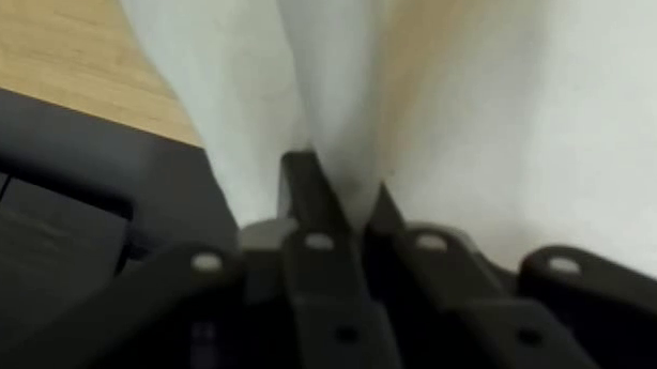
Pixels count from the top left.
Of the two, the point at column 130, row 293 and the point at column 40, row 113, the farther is the point at column 40, row 113.
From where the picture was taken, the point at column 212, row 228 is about 2.35 m away.
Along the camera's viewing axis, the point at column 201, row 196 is 2.21 m out.
